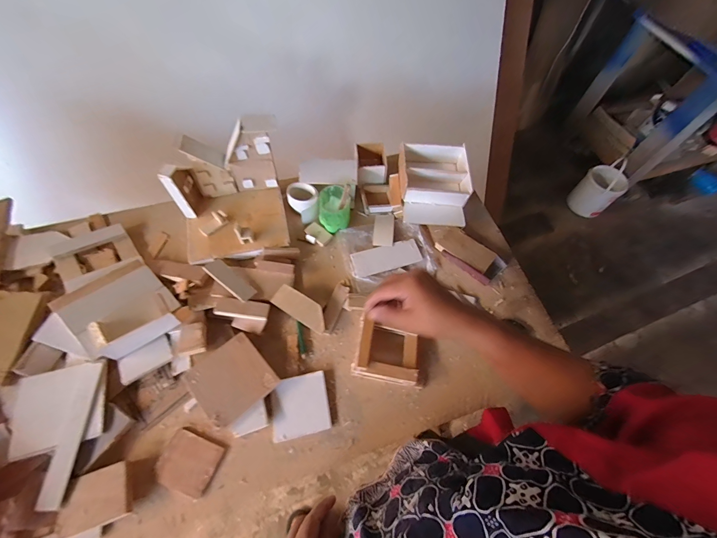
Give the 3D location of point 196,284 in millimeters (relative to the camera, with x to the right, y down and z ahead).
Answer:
(-273, 27, 537)

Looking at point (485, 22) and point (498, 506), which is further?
point (485, 22)

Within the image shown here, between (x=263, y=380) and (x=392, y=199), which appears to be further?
(x=392, y=199)

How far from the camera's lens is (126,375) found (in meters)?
0.46

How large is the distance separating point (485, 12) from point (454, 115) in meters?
0.42

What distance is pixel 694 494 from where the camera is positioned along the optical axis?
19.0cm

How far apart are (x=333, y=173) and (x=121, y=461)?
558 millimetres

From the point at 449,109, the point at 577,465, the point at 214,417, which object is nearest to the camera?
the point at 577,465

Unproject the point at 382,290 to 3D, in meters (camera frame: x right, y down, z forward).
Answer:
(0.030, 0.028, 0.404)

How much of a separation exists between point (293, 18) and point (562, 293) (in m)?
1.67

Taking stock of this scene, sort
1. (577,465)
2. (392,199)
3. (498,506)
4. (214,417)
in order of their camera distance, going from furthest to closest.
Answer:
(392,199) > (214,417) > (577,465) > (498,506)

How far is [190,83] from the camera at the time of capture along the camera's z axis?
3.053 ft

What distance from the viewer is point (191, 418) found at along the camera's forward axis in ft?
1.51

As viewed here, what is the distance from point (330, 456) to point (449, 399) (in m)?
0.20

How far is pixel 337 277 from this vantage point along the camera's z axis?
1.930ft

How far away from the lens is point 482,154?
5.319 ft

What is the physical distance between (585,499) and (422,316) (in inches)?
8.14

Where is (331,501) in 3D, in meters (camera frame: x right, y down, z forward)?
(-0.034, 0.292, 0.400)

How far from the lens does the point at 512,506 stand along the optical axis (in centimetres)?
22.1

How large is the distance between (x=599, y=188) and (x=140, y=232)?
2560 millimetres

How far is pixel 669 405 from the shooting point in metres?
0.28

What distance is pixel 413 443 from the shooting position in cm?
40.8

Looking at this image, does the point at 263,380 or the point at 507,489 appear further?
the point at 263,380
